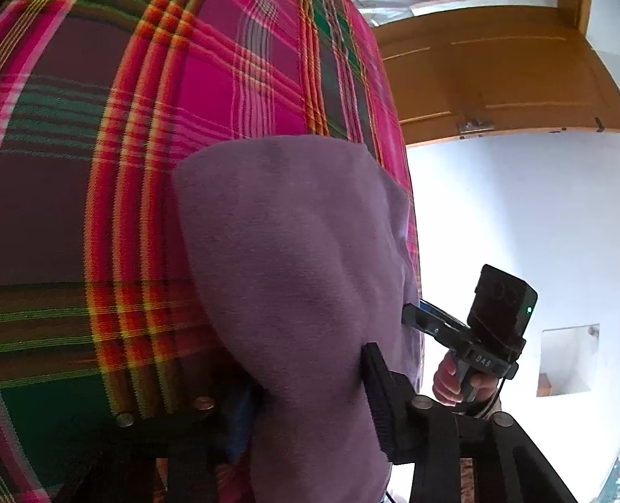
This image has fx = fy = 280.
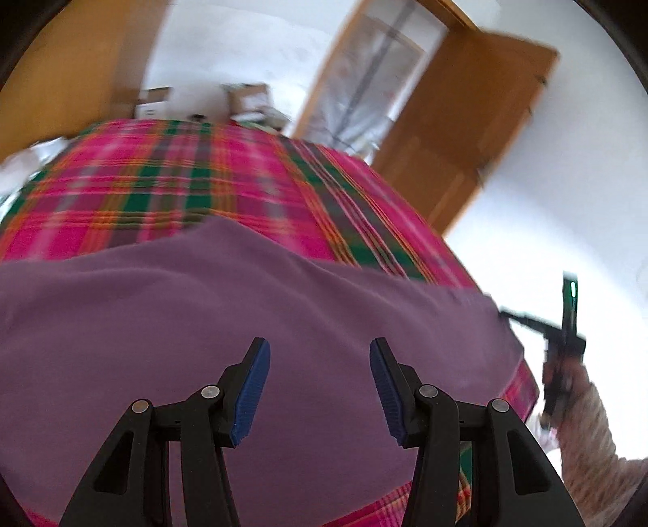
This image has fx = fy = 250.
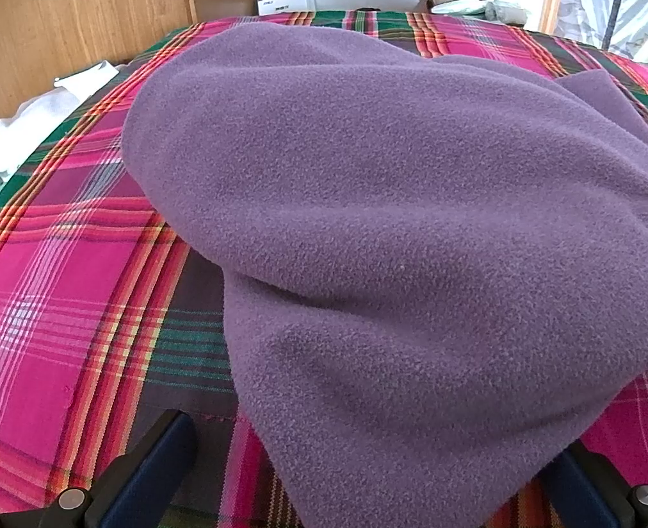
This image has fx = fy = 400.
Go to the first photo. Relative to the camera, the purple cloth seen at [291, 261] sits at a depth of 106mm.
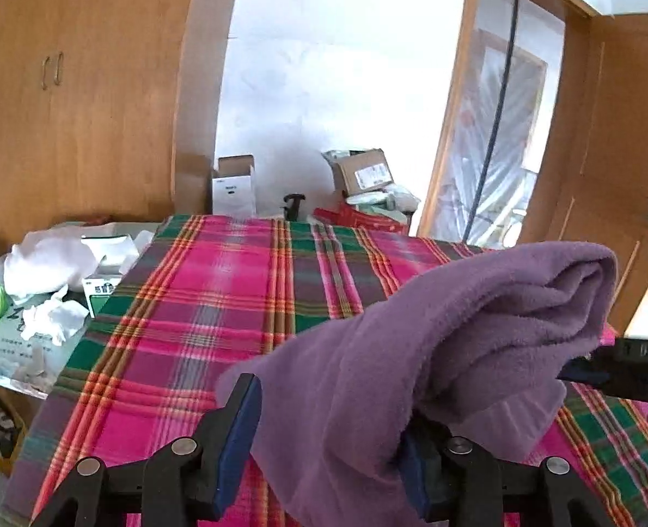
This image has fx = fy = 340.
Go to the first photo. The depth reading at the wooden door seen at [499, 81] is 1012mm.
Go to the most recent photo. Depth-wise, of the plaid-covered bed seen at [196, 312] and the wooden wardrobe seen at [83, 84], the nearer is the plaid-covered bed.
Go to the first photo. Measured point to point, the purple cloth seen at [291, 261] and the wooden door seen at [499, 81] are 1642mm apart.
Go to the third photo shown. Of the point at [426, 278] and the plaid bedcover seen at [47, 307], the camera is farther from the plaid bedcover seen at [47, 307].
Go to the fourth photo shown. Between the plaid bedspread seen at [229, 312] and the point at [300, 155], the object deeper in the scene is the point at [300, 155].
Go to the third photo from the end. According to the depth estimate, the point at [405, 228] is 446mm from the camera.
